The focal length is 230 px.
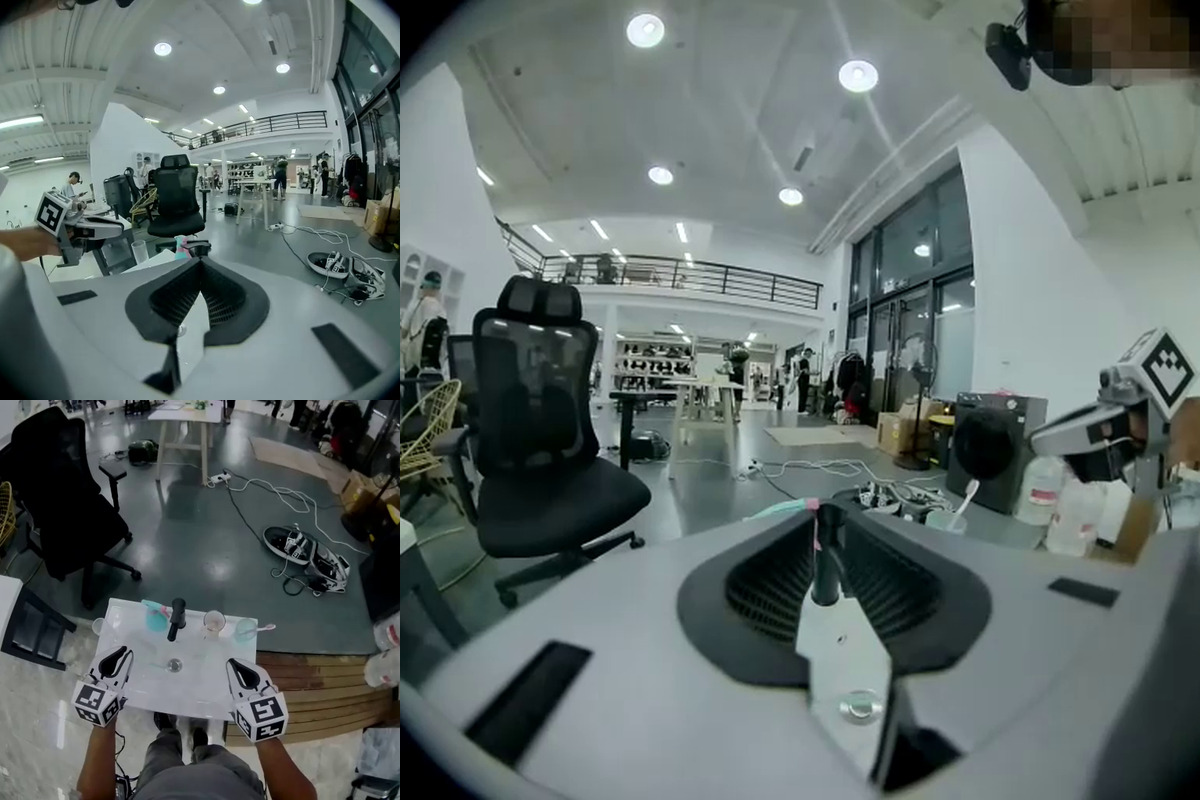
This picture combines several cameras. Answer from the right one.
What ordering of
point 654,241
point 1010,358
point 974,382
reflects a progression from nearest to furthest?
point 1010,358
point 974,382
point 654,241

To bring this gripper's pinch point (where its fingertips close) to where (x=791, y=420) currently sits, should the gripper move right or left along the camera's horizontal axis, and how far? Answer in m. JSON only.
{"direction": "left", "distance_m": 0.195}

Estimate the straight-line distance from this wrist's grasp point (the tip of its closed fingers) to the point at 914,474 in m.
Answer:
2.365

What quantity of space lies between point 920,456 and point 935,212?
403.4 centimetres

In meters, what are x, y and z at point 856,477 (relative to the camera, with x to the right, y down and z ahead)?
(0.502, 0.698, 2.016)

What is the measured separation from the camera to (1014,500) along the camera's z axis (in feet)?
3.897

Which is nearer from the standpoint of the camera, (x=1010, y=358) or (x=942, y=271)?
(x=1010, y=358)

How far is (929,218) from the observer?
3.110 metres

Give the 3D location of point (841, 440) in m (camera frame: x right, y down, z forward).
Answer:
(0.599, 0.586, 3.381)

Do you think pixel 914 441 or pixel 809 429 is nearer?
pixel 914 441

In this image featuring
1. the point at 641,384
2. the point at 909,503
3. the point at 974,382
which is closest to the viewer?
the point at 909,503

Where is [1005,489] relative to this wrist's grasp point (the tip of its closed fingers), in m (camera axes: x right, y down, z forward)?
(1.401, 0.591, 1.131)

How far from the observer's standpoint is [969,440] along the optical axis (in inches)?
60.86

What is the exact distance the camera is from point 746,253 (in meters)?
5.700

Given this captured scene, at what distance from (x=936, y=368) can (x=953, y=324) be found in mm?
688

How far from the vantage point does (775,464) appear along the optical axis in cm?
224.0

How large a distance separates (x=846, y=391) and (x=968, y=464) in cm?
318.6

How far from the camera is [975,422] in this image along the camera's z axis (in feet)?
4.936

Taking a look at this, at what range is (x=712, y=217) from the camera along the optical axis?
200.79 inches

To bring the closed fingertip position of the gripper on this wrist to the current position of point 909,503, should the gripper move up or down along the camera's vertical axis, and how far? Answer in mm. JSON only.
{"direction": "down", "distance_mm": 591}

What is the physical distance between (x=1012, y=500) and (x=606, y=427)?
4.561 m

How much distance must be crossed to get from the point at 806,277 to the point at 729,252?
2213 millimetres

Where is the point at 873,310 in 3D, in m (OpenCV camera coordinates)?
(1.485, -1.884, 4.578)

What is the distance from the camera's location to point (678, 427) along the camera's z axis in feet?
5.555

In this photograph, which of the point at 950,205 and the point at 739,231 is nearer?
the point at 950,205

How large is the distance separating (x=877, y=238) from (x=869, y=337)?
2346mm

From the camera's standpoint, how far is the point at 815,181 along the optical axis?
4.130 m
